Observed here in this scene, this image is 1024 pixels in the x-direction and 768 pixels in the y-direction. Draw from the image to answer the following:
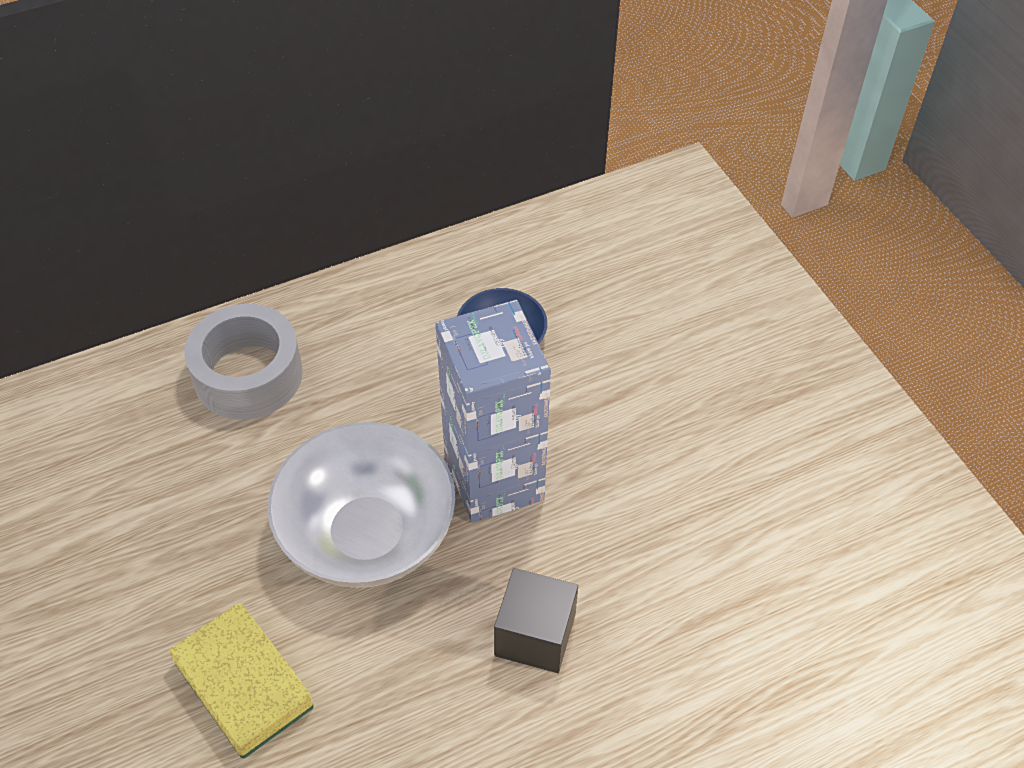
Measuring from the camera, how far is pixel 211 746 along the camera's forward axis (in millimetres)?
1034

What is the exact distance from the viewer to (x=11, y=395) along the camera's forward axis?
1247 millimetres

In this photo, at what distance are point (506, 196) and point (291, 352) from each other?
1.983ft

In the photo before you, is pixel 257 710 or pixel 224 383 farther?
pixel 224 383

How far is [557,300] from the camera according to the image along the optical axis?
132.6cm

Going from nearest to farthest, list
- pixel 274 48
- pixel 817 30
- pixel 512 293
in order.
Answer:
pixel 512 293 < pixel 274 48 < pixel 817 30

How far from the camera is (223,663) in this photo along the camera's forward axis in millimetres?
1047

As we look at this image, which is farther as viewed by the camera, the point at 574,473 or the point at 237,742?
the point at 574,473

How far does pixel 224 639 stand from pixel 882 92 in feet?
6.57

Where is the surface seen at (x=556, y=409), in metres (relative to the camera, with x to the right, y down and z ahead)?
(0.044, 0.025, 1.241)

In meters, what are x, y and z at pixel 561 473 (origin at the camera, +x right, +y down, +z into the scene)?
(0.048, 0.086, 1.196)

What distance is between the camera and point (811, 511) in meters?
1.17

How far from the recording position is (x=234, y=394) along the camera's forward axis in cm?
119.8

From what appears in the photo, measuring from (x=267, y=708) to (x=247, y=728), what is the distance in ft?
0.07

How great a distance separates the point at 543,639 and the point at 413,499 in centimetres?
20.8

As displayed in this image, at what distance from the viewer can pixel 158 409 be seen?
1.24 m

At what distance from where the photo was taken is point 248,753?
1.02m
